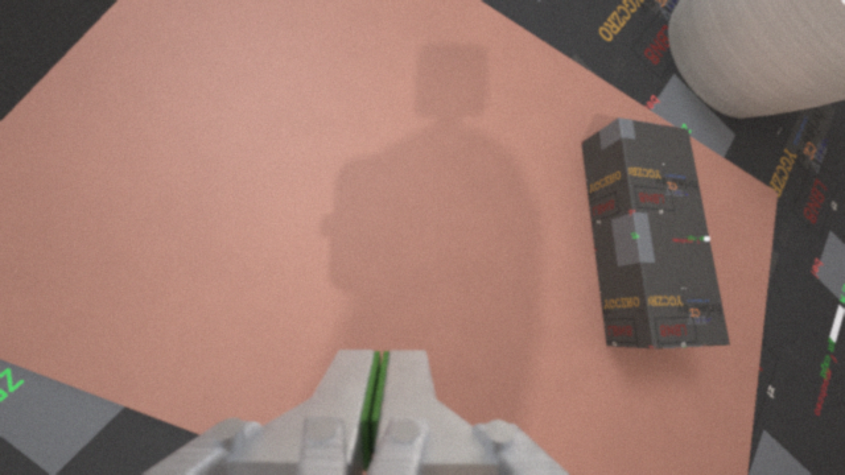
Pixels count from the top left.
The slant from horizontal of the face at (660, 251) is 0 degrees.
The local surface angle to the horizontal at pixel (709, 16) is 75 degrees.
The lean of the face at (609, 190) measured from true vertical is 0 degrees.
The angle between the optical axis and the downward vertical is 21 degrees.
